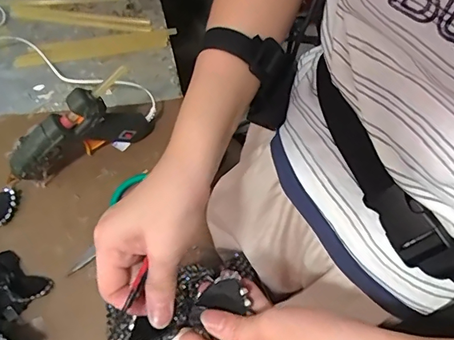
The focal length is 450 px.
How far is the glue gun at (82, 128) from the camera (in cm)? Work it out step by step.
Edges: (11, 180), (151, 121)
Real span ≈ 21.5 cm
Apparent span = √((151 - 11)² + (180 - 121)²) = 152 px
Distance from the camera = focal length · real span / apparent span = 450 · 21.5 / 152 = 63.7 cm
